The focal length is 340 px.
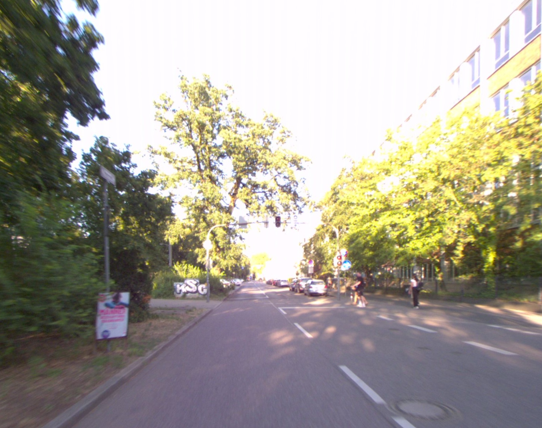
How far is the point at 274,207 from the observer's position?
115ft

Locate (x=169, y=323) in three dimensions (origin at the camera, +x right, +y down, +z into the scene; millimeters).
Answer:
(-3547, 3751, 11050)

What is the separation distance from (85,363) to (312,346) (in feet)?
16.2

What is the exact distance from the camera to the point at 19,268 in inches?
176

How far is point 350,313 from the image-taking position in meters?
15.2

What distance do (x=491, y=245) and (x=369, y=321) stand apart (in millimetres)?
7443

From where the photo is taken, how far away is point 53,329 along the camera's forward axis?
178 inches

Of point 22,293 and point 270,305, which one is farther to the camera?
point 270,305

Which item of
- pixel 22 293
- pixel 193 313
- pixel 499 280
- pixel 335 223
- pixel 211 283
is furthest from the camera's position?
pixel 335 223

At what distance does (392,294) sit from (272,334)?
20.0 meters

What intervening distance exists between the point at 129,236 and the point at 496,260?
1773 cm

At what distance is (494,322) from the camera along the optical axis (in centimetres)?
1215

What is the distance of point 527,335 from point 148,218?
38.5 feet

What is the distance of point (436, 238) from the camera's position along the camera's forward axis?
20.2m

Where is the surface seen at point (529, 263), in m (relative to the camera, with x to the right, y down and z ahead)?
(10.22, 2.04, 14.19)

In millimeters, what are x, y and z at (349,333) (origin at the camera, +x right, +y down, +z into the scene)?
(2347, 3552, 9870)

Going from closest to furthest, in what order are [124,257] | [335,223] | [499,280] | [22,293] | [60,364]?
1. [22,293]
2. [60,364]
3. [124,257]
4. [499,280]
5. [335,223]

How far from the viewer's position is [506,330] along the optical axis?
1064cm

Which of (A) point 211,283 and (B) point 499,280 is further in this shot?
(A) point 211,283

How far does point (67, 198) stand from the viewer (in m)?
6.87

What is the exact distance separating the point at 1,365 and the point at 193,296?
21.5 m

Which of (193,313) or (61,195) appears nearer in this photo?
(61,195)

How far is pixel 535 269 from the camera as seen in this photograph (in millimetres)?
14357
